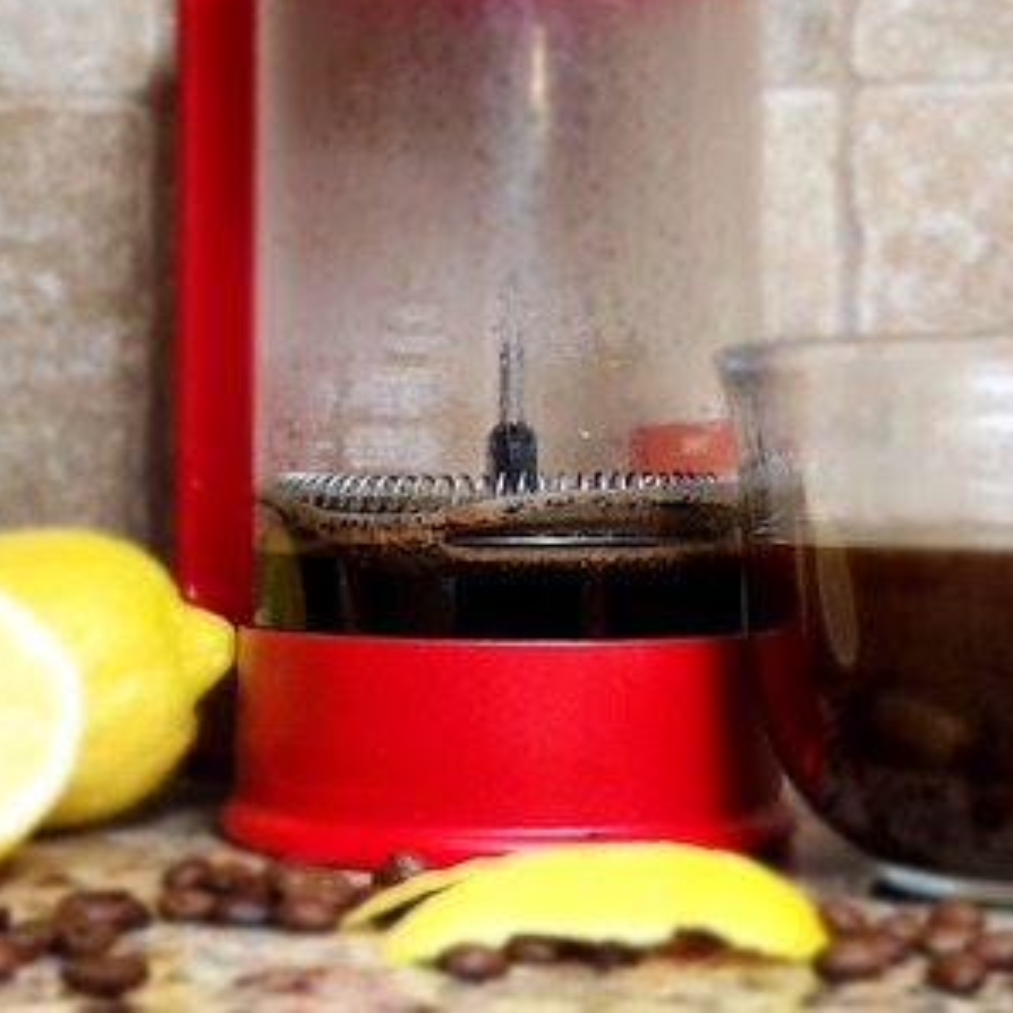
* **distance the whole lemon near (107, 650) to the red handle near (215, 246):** 0.093 m
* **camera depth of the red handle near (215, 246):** 0.716 m
